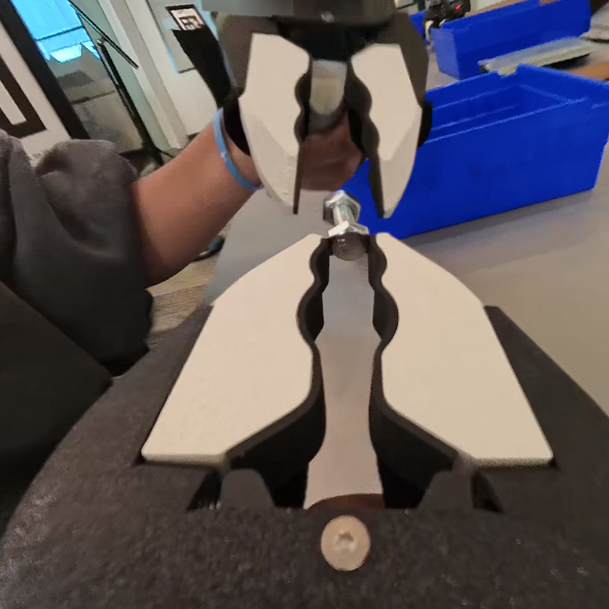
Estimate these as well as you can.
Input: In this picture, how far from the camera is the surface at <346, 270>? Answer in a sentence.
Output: The surface at <346, 270> appears at a camera distance of 410 millimeters.
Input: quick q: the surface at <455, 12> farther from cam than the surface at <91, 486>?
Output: yep
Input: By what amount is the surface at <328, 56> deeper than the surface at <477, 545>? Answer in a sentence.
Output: With the surface at <477, 545> set to zero depth, the surface at <328, 56> sits at 144 millimeters.
